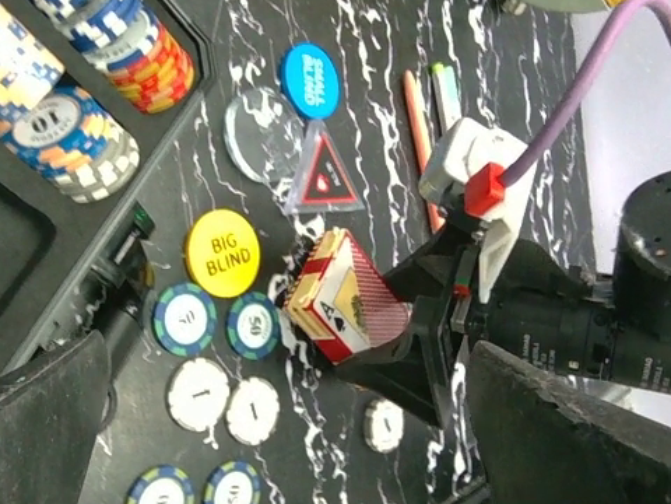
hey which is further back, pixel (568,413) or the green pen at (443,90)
The green pen at (443,90)

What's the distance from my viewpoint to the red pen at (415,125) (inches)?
19.5 in

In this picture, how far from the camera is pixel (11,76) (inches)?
8.0 in

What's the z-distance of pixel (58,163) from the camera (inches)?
8.8 in

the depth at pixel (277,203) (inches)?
15.2 in

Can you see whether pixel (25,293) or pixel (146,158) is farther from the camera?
Pixel (146,158)

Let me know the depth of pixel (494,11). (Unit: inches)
24.2 in

